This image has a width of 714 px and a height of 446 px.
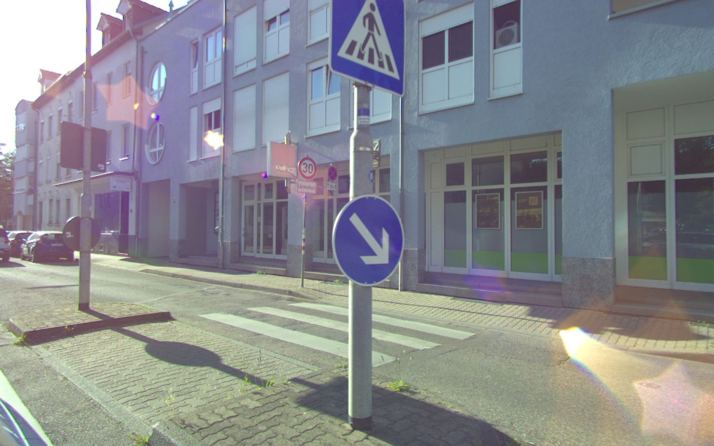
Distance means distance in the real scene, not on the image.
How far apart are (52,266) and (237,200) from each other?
1122cm

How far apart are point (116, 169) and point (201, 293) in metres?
11.2

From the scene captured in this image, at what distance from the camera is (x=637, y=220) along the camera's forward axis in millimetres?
8883

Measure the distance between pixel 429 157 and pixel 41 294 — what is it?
53.7ft

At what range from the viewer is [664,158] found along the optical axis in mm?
8626

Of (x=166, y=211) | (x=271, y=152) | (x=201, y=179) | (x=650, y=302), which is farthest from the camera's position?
(x=166, y=211)

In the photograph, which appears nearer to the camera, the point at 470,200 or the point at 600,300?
the point at 600,300

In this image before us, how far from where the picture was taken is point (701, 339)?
7004mm

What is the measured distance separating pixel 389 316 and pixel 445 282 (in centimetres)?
888

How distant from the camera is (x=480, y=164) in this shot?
9089 millimetres

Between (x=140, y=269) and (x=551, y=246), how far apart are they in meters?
18.5

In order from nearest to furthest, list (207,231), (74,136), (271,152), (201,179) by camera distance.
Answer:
(271,152), (201,179), (207,231), (74,136)

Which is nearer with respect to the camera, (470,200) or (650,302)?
(650,302)

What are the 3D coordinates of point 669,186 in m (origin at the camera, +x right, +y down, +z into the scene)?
(6.28, -0.72, 8.58)

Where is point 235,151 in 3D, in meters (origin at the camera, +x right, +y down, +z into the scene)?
(-4.52, -2.56, 15.23)

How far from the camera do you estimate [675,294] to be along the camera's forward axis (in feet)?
27.8

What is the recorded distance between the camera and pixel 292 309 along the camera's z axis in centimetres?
1181

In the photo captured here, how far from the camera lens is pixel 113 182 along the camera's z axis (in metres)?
22.3

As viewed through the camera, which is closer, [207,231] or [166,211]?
[207,231]

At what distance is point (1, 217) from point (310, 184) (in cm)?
7862

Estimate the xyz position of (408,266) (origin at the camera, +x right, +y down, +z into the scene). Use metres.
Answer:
(1.24, 1.03, 10.21)

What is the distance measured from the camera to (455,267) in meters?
11.1

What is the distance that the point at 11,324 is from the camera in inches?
394
